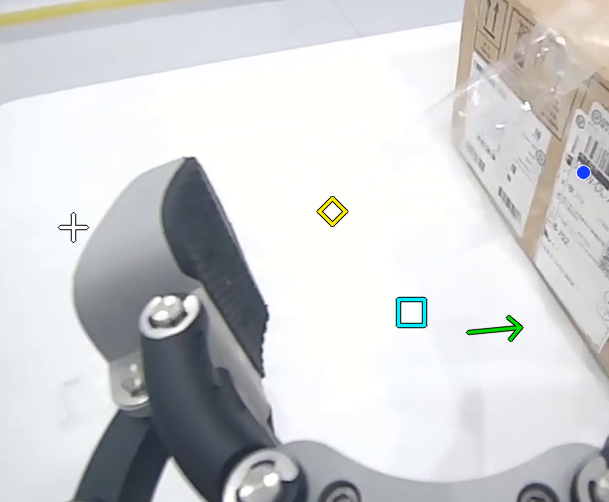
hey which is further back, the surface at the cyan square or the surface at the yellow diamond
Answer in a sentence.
Between the surface at the cyan square and the surface at the yellow diamond, the more distant from the lens is the surface at the yellow diamond.
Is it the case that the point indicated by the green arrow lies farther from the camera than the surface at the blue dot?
Yes
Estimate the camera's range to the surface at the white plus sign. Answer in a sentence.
The z-distance from the camera to the surface at the white plus sign is 39.1cm.
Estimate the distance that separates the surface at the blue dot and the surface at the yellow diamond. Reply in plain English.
Straight-line distance, the surface at the blue dot to the surface at the yellow diamond: 19.1cm.
